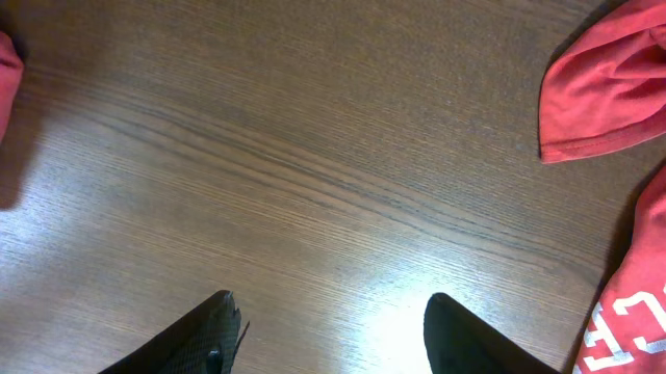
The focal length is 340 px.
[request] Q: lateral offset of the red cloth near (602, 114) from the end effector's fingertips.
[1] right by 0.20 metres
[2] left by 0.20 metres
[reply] [1] right by 0.20 metres
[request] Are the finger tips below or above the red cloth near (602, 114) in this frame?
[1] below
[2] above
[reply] [1] below
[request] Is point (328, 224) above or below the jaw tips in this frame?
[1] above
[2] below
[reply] [1] above
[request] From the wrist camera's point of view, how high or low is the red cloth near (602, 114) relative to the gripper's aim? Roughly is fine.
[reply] up by 0.02 metres
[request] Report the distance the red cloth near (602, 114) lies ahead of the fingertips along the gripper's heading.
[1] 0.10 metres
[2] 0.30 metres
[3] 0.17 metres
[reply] [3] 0.17 metres
